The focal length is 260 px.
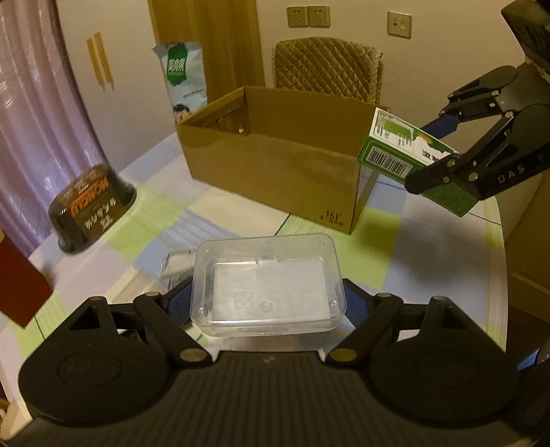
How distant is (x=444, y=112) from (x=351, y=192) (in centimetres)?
15.6

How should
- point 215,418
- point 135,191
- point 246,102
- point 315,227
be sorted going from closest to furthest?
1. point 215,418
2. point 315,227
3. point 135,191
4. point 246,102

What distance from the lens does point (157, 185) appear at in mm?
508

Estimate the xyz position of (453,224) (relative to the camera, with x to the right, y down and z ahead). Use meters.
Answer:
(0.313, 0.007, 0.355)

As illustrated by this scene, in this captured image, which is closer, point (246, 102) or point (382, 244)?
point (382, 244)

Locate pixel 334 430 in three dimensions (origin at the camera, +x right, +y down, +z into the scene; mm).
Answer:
(12, 40, 35)

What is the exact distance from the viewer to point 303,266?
0.457 ft

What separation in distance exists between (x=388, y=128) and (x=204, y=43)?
2.419 ft

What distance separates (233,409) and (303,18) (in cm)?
105.1

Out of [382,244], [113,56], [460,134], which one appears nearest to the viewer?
[382,244]

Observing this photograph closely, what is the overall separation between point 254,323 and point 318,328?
34mm

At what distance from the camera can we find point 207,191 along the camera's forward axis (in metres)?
0.476

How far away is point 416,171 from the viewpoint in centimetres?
17.3

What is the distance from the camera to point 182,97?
1.705 feet

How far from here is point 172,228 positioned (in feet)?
1.357

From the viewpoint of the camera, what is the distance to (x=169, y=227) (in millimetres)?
414

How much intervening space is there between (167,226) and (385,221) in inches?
14.19

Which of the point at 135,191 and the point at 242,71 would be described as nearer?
the point at 135,191

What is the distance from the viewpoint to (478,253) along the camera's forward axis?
0.306 metres

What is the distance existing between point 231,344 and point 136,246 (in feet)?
0.802

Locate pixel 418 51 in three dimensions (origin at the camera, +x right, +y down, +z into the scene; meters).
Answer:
(0.500, -0.563, 0.612)

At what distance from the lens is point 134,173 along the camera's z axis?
1.819ft

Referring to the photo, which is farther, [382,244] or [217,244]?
[382,244]
